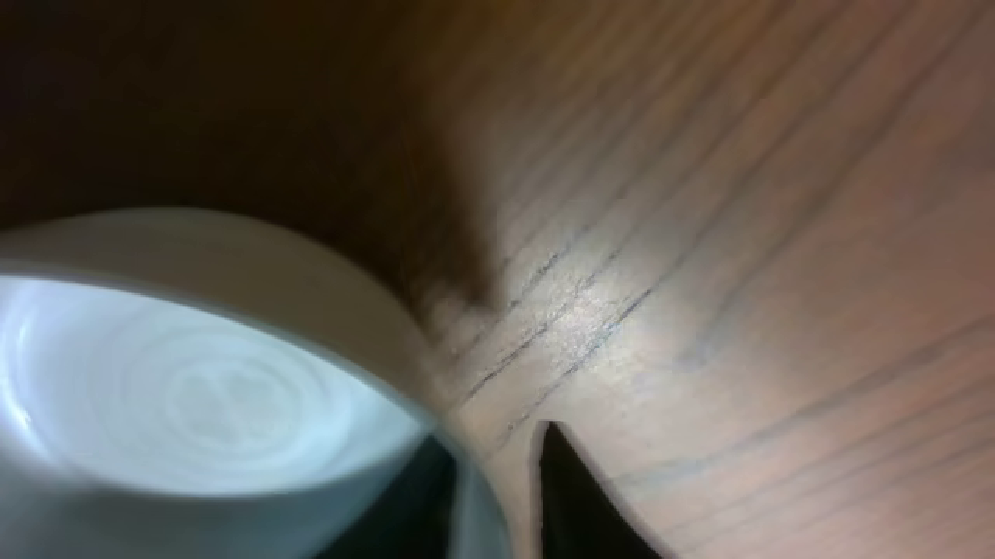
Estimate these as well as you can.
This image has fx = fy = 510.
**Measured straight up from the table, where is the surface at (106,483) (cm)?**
0.0 cm

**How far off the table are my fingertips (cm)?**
2.8 cm

